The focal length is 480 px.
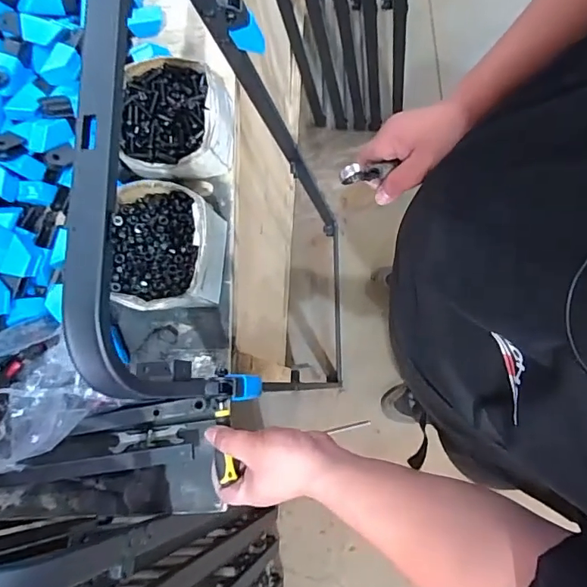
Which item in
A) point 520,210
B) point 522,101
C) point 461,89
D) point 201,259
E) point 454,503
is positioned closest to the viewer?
point 520,210

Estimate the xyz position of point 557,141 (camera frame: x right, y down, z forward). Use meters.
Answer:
(0.153, -0.088, 0.256)

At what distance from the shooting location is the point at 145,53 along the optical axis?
74.6cm

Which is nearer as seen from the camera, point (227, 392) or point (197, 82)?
point (227, 392)

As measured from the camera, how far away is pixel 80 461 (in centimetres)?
65.0

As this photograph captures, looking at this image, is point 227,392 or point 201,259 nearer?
point 227,392

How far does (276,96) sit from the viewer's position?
1.353m

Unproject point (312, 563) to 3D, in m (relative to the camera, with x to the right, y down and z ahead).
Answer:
(0.063, 0.743, 1.311)

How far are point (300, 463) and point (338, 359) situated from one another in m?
0.947

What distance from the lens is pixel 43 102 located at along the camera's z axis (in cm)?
70.8

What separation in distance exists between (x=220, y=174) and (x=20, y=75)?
29.0 centimetres

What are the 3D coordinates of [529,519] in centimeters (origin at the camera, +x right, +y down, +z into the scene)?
(19.6, 18.6, 36.6)

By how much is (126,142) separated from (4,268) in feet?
0.743

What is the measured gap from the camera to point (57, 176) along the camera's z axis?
2.398ft

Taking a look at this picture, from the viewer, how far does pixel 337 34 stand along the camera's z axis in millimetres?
1253

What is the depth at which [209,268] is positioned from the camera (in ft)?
2.102

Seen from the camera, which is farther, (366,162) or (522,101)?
(366,162)

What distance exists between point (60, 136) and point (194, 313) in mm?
297

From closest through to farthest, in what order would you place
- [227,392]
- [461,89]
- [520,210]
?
[520,210] < [461,89] < [227,392]

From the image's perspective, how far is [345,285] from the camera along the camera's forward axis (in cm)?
138.5

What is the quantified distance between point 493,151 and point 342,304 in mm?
1081

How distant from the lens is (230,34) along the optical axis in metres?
0.656

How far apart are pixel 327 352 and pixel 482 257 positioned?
1.115 meters
